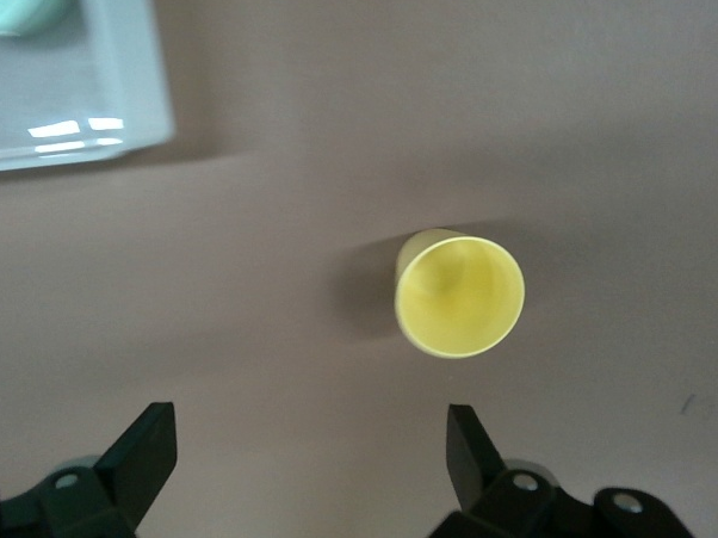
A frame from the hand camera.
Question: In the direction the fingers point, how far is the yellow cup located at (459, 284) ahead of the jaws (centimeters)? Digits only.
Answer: 19.3

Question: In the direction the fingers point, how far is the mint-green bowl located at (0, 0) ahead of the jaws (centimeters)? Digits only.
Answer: 16.9

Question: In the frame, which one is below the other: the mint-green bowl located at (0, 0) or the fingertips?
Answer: the fingertips

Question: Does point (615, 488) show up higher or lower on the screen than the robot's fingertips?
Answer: lower

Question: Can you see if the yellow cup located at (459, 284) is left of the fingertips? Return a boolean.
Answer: false

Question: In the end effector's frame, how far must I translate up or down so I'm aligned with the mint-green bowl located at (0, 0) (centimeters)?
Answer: up by 22.3

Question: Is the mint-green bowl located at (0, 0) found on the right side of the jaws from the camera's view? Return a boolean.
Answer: false

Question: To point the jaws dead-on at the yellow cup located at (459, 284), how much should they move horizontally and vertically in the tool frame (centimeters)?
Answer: right by 10.2 and up by 2.4

